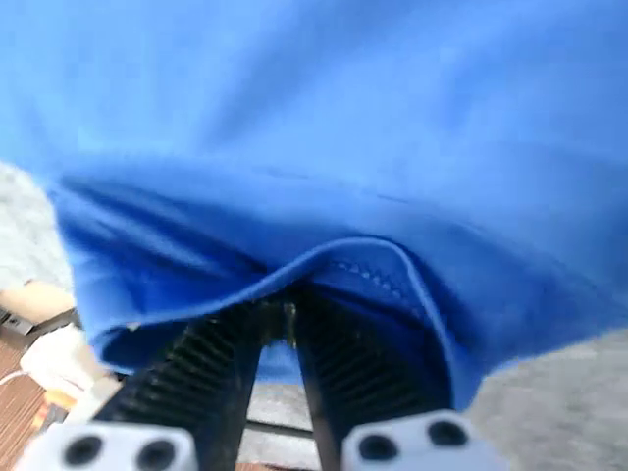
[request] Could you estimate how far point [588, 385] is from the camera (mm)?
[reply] 106 mm
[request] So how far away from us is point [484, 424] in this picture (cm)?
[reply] 13.5 cm
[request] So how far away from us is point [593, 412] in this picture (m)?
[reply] 0.112 m
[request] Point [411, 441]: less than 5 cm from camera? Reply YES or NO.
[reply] NO
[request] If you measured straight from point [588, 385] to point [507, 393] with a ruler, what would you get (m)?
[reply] 0.021 m
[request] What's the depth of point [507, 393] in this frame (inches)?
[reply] 4.7 in
